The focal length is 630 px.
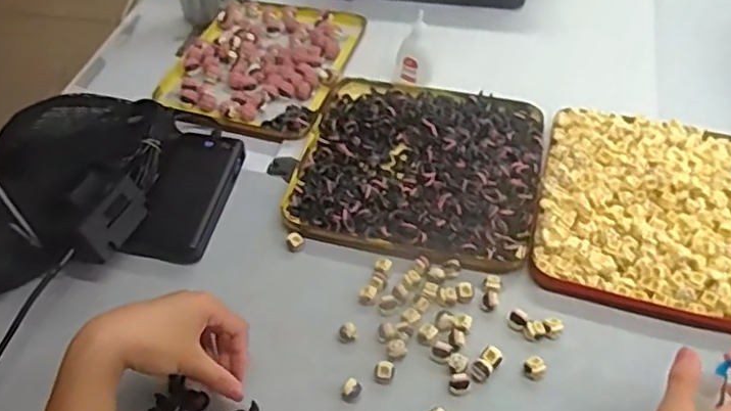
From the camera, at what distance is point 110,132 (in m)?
0.68

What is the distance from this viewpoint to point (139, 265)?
23.14 inches

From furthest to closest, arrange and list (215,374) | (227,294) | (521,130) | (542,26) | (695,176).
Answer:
(542,26) → (521,130) → (695,176) → (227,294) → (215,374)

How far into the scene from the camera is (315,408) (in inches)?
19.66

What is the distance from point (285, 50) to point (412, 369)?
1.514 feet

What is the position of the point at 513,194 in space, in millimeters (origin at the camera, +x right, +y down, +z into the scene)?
(144, -10, 637)

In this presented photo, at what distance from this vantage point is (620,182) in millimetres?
633

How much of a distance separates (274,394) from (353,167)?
261mm

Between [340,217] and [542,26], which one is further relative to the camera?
[542,26]

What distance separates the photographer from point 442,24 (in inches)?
34.15

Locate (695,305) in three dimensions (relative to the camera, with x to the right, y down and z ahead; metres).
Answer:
(0.277, 0.085, 0.549)

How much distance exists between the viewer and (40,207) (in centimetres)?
60.1

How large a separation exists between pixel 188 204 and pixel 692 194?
0.48 metres

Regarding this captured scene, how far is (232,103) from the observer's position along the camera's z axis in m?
0.73

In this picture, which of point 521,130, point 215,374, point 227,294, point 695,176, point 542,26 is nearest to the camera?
point 215,374

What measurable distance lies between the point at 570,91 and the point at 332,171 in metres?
0.33

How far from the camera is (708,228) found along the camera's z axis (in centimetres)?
60.6

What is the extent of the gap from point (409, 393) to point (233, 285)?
0.630ft

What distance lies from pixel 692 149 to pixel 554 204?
6.50 inches

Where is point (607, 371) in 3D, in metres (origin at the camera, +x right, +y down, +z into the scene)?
(0.193, 0.134, 0.513)

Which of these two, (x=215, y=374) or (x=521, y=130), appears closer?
(x=215, y=374)

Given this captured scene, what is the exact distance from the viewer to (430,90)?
2.467 feet

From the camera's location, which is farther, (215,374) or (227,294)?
(227,294)
